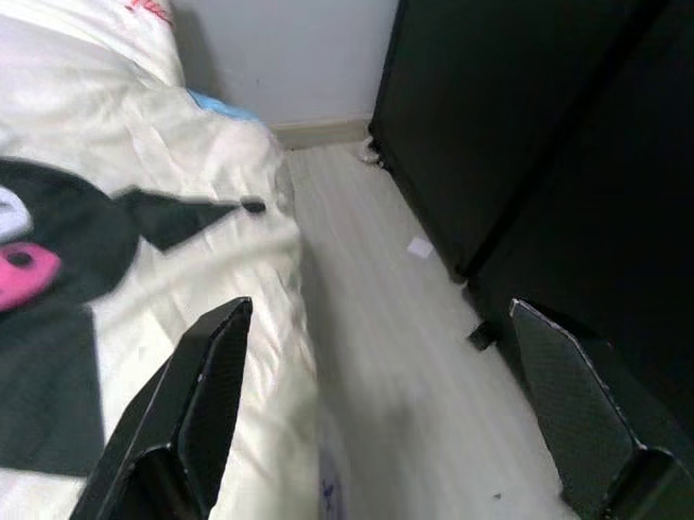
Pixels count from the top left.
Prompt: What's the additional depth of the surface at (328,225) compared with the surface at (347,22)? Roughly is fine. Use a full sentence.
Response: Along the depth axis, the surface at (328,225) lies beyond the surface at (347,22) by 16 cm.

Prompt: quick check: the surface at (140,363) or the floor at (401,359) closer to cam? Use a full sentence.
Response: Weighing the surface at (140,363) against the floor at (401,359) for camera distance, the nearer is the surface at (140,363).

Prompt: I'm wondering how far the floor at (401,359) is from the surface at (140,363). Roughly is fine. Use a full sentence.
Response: The actual distance between the surface at (140,363) and the floor at (401,359) is close to 66 cm.

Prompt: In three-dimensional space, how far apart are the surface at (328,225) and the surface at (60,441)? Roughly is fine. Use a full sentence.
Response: The actual distance between the surface at (328,225) and the surface at (60,441) is close to 85 cm.

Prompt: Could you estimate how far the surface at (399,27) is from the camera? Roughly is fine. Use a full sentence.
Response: The camera sees the surface at (399,27) at a depth of 86 cm.

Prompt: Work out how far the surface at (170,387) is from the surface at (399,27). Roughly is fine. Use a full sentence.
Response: A straight line from the surface at (170,387) to the surface at (399,27) would be 92 cm long.

